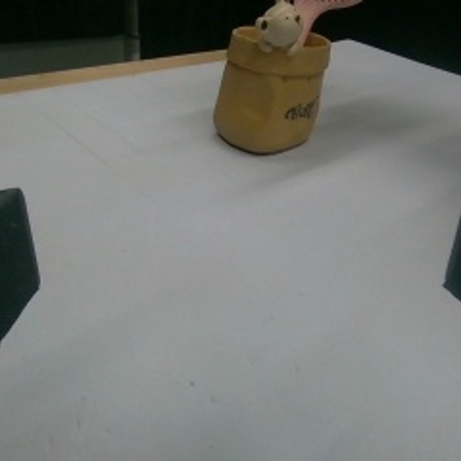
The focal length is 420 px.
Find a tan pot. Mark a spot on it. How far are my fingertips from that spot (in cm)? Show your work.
Where the fingertips would meet: pixel (240, 213), depth: about 10.8 cm
Tan pot: pixel (267, 104), depth: about 29.6 cm
Forward = object depth - fingertip depth = 29.6 - 10.8 = 18.8 cm
Right of the fingertips: about 2.8 cm
Down from the fingertips: about -8.5 cm
Distance = sqrt(forward^2 + right^2 + down^2) = sqrt(18.8^2 + 2.8^2 + (-8.5)^2) = 20.8 cm
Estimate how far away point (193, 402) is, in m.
0.153
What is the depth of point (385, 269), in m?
0.225
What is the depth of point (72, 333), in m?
0.172
